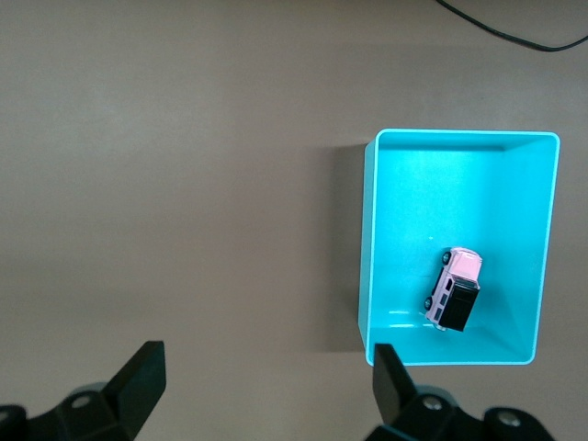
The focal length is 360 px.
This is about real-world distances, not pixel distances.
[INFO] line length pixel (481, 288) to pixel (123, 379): 0.583 m.
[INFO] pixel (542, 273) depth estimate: 0.459 m.
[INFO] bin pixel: (367, 249)
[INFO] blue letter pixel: No blue letter in view.
